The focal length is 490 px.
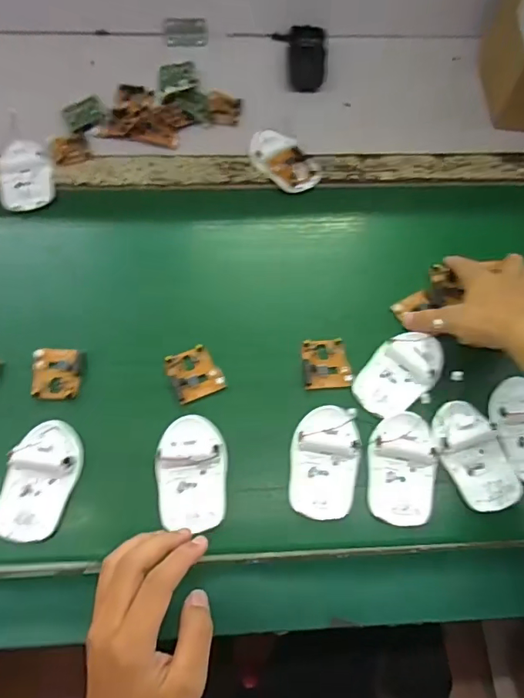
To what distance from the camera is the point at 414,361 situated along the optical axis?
472mm

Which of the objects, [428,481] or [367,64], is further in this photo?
[367,64]

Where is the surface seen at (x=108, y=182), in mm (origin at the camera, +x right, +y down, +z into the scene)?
(-181, -197, 581)

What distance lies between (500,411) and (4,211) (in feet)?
1.839

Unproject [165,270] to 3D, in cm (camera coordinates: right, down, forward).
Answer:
(-15.4, -12.4, 78.5)

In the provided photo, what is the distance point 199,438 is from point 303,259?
48.5 centimetres

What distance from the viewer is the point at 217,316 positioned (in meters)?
0.848

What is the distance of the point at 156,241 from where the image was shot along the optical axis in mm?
761

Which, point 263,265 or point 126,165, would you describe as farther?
point 263,265

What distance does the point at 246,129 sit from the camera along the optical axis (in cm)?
62.5

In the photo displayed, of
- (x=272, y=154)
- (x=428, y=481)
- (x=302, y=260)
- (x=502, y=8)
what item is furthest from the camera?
(x=302, y=260)

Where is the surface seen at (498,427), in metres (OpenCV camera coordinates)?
(0.222, 0.074, 0.464)

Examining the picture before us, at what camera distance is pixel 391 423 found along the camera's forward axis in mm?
462

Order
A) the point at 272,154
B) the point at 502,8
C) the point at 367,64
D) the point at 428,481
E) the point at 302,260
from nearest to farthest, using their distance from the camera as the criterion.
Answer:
the point at 428,481 < the point at 272,154 < the point at 502,8 < the point at 367,64 < the point at 302,260

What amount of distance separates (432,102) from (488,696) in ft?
3.772

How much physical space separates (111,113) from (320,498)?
524 millimetres

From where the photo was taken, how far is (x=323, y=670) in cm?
63.3

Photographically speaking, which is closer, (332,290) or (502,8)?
(502,8)

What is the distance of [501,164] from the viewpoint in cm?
60.9

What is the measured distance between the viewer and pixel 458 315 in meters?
0.444

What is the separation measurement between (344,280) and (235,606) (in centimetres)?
58.5

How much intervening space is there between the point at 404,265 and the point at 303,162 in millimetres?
329

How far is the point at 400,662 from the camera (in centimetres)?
60.7
